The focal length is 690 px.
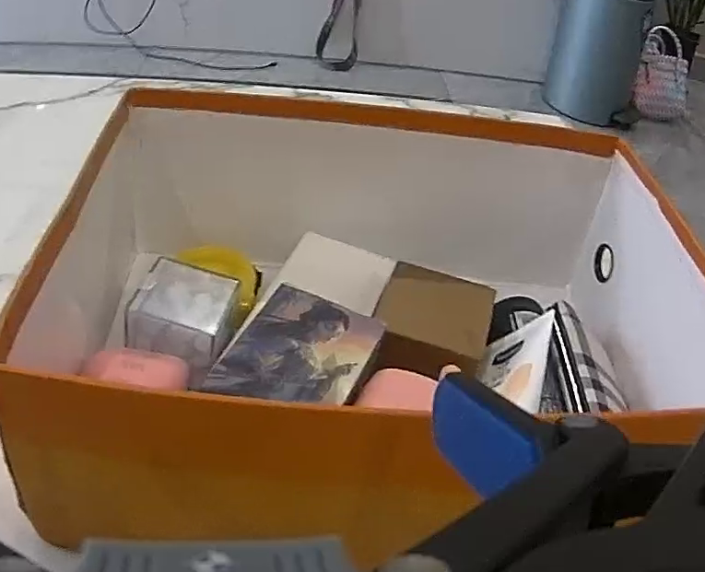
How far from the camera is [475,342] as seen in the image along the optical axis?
0.341m

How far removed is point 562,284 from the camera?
45.4cm

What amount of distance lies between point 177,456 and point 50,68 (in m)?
1.641

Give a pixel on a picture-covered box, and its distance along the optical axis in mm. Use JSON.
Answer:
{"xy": [294, 346], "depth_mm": 310}

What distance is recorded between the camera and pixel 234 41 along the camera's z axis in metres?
1.742

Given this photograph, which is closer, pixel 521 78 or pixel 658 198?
pixel 658 198

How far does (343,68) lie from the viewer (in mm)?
1768

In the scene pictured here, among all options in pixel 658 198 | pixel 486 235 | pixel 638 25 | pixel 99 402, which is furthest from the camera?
pixel 638 25

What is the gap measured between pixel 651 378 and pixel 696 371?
0.145ft

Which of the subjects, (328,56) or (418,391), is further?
(328,56)

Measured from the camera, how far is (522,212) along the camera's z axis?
417mm

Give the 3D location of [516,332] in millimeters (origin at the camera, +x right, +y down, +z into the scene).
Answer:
(88, 25, 362)

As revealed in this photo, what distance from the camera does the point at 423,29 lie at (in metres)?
1.760

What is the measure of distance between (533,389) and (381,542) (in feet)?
0.358

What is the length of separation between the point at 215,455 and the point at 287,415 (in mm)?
30

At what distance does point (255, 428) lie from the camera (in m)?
0.206

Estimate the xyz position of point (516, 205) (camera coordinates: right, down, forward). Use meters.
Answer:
(0.101, -0.047, 0.414)

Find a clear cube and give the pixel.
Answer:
(180, 311)

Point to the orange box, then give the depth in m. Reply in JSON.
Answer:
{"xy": [225, 459], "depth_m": 0.214}

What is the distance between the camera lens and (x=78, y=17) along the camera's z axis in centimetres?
164.9

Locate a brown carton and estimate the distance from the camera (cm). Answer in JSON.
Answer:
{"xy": [437, 306], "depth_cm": 35.7}
